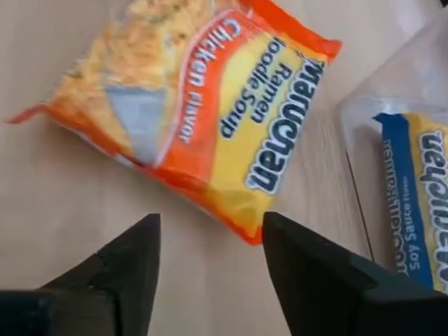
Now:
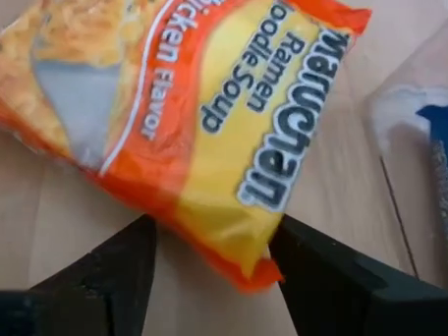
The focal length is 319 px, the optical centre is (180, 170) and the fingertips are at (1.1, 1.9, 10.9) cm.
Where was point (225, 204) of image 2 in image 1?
[238, 188]
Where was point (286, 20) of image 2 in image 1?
[279, 53]
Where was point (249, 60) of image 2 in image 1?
[252, 84]
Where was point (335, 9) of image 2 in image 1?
[315, 39]
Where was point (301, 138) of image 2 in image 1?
[288, 142]
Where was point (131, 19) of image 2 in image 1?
[169, 52]
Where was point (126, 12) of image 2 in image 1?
[165, 47]
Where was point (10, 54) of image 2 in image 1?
[88, 80]
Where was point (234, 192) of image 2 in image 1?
[243, 180]
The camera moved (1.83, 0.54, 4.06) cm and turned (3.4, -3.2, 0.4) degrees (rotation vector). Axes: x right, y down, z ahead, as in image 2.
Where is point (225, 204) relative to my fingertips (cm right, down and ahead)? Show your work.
Match in image 1: (238, 188)
Lens distortion: small
With the camera's turn undone = (238, 188) rotated by (-3.4, 3.2, -0.4) degrees = (257, 207)
Shift in x = 257 − 225 = 32 px
Pixels from centre = 257 − 180 = 77 px
Depth = (focal length × move right − pixels from centre × move ahead) ÷ shift = (319 × 1.83 − 77 × 4.06) ÷ 32 = (583.77 − 312.62) ÷ 32 = 271.15 ÷ 32 = 8.5 cm
Right of the camera = (x − centre x) × depth ÷ focal length = (225 − 180) × 8.5 ÷ 319 = 1.2 cm
Down from the camera = (y − centre y) × depth ÷ focal length = (204 − 170) × 8.5 ÷ 319 = 0.9 cm
From the fingertips = (right, down, depth) − fingertips = (1.2, 0.9, 8.5) − (1.1, 1.9, 10.9) = (0.1, -1.0, -2.4) cm
Would the fingertips close on that exact spot? maybe
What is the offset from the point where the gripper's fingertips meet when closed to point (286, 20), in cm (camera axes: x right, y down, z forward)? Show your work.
Match in image 1: (279, 53)
Lens distortion: small
With the camera's turn undone = (279, 53) rotated by (-3.4, 3.2, -0.4) degrees = (296, 71)
Shift in y = 71 − 20 = 51 px
Pixels from centre = 71 − 170 = -99 px
Depth = (focal length × move down − pixels from centre × move ahead) ÷ shift = (319 × 0.54 − (-99) × 4.06) ÷ 51 = (172.26 − (-401.94)) ÷ 51 = 574.2 ÷ 51 = 11.3 cm
Right of the camera = (x − centre x) × depth ÷ focal length = (286 − 180) × 11.3 ÷ 319 = 3.8 cm
Down from the camera = (y − centre y) × depth ÷ focal length = (20 − 170) × 11.3 ÷ 319 = -5.3 cm
From the fingertips = (right, down, depth) − fingertips = (3.8, -5.3, 11.3) − (1.1, 1.9, 10.9) = (2.7, -7.2, 0.4) cm
Would the fingertips close on that exact spot? no
